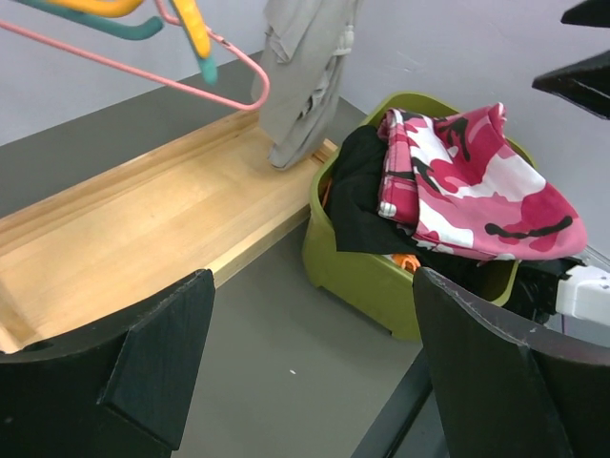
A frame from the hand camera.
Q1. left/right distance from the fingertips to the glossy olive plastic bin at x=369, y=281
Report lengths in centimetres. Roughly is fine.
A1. right 7

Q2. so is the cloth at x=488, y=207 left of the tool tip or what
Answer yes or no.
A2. no

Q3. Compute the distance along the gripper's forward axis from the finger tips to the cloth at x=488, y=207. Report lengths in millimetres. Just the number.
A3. 255

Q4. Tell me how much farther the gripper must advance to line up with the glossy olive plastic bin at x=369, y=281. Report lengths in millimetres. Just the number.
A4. 169

